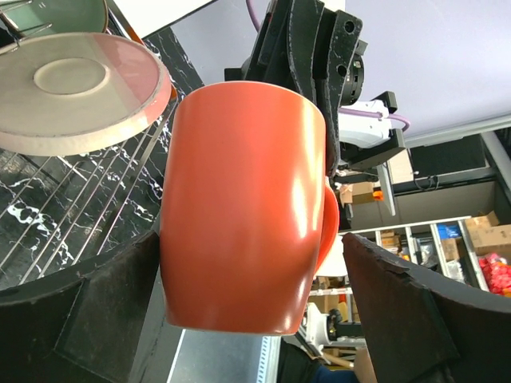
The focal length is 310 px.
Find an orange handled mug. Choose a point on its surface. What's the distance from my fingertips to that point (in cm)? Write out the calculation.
Where the fingertips would meet: at (252, 234), depth ≈ 14.9 cm
Orange handled mug: at (249, 219), depth ≈ 12.0 cm
Ahead = object depth − fingertip depth = 12.0 − 14.9 = -2.9 cm
Right of the fingertips ≈ -0.1 cm
Down from the fingertips ≈ -1.0 cm
Total distance = √(ahead² + right² + down²) = √((-2.9)² + (-0.1)² + (-1.0)²) = 3.1 cm
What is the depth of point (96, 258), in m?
0.100
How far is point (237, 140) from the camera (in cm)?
12.4
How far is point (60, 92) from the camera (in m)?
0.315
